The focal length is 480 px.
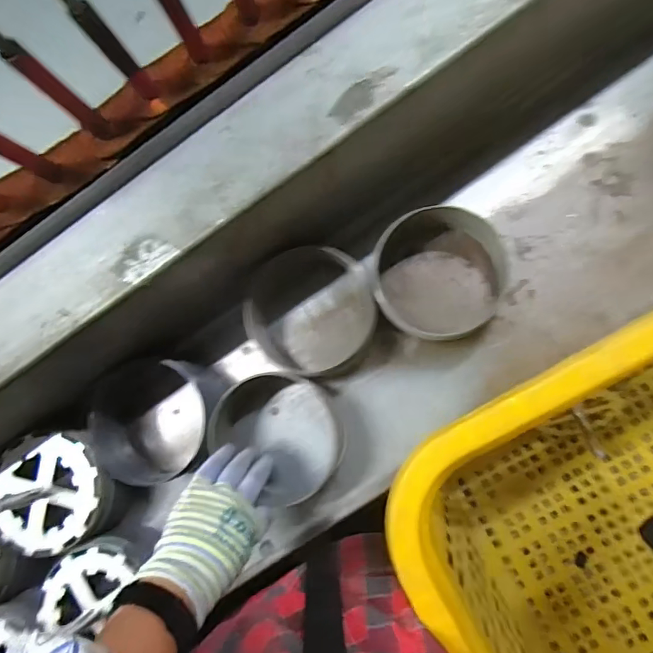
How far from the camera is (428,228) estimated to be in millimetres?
547

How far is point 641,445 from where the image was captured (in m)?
0.722

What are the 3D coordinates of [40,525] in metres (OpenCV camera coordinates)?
(-0.308, 0.215, 0.513)

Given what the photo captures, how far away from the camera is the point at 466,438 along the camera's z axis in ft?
1.287

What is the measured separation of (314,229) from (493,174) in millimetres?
226

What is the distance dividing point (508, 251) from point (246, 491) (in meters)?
0.373

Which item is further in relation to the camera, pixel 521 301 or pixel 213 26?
pixel 521 301

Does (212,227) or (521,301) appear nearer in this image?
(212,227)

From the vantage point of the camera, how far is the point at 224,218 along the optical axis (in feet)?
1.302

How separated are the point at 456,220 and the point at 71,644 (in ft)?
1.656

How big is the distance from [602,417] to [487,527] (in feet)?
0.791

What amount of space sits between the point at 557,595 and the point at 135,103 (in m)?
0.837

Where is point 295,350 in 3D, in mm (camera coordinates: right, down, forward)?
(-37, 29, 576)

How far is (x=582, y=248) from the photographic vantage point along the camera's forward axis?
1.697ft

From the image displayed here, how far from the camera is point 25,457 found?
0.522 m

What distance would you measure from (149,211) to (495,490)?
647 mm

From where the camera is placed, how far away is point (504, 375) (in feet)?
1.738

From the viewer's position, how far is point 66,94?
35.2 centimetres

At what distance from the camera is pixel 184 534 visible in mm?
403

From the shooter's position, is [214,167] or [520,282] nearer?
[214,167]

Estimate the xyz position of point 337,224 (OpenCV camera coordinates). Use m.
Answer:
(0.012, -0.112, 0.519)
